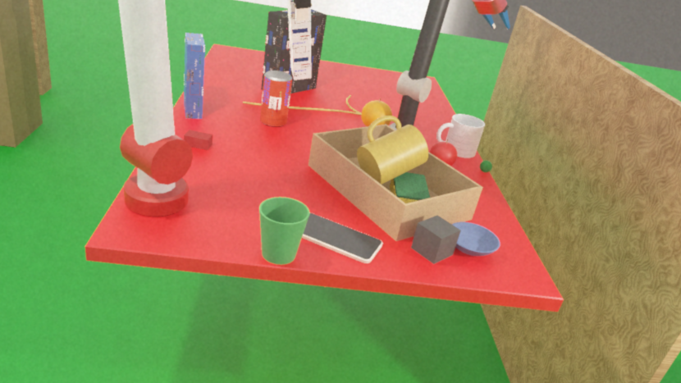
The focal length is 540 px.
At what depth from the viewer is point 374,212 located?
101.0 cm

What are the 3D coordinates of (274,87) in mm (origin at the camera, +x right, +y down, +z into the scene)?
(-154, -242, 1263)

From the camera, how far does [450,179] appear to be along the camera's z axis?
110.9 cm

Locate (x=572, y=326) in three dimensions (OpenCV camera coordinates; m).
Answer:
(0.539, 0.315, 1.270)

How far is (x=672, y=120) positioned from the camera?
1029mm

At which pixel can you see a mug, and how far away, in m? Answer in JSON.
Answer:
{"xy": [392, 151], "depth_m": 1.049}

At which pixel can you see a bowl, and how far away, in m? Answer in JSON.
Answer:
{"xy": [476, 239], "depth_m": 1.012}

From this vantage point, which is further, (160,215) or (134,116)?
(160,215)

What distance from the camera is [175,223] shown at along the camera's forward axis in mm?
909

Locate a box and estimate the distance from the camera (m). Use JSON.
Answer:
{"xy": [194, 75], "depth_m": 1.230}

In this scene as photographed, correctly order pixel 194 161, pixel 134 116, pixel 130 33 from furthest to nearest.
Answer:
1. pixel 194 161
2. pixel 134 116
3. pixel 130 33

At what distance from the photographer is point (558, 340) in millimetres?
1321

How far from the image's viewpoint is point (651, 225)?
1047 mm

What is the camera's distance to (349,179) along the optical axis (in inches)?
41.60

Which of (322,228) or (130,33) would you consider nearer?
(130,33)

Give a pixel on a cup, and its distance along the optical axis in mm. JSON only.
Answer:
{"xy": [279, 234], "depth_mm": 820}

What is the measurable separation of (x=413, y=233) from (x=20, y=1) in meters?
1.933

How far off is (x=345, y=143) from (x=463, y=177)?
27.2 centimetres

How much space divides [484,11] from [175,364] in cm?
129.4

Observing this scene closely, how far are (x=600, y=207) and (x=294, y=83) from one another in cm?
84.3

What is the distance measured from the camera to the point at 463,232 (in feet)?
3.340
